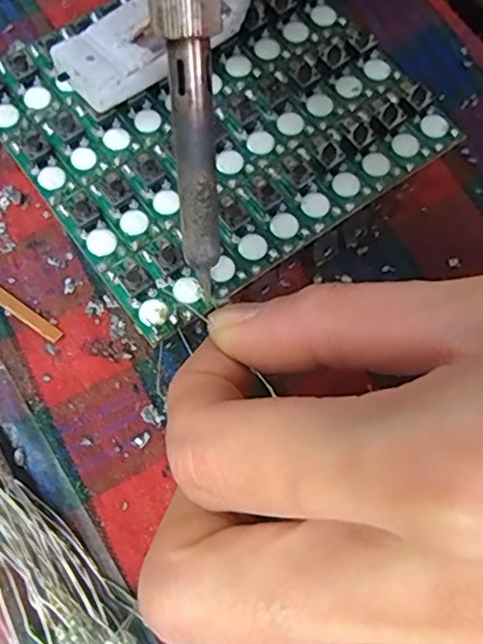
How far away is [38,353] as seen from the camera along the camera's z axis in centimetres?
15.1

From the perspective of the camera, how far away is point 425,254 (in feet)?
0.55

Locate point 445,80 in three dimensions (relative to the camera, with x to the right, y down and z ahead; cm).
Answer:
(5.8, -6.7, 18.8)

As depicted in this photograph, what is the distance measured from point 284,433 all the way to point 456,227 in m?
0.11

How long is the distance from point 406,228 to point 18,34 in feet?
0.42

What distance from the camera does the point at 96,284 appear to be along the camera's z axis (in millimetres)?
159

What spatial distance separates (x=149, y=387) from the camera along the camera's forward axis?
0.15 metres

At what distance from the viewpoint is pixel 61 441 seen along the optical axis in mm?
143

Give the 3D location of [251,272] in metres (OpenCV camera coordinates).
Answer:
(0.002, -0.011, 0.147)

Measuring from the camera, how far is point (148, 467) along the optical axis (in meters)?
0.14

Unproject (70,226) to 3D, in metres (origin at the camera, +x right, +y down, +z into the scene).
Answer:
(-0.042, -0.023, 0.151)

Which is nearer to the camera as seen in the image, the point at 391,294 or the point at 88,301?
the point at 391,294

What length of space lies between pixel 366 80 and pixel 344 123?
1.4 centimetres

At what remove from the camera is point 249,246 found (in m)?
0.15

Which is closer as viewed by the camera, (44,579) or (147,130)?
(44,579)

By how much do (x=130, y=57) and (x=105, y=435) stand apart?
0.09 metres

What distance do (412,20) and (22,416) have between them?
0.16 m

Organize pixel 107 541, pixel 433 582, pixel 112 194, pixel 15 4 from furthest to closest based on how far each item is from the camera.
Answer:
pixel 15 4
pixel 112 194
pixel 107 541
pixel 433 582

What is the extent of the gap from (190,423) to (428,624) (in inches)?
1.78

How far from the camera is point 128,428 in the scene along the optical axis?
0.475 feet

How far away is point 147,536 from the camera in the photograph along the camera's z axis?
0.443ft

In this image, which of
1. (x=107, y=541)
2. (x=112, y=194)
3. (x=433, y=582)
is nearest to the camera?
(x=433, y=582)

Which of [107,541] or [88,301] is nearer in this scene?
[107,541]
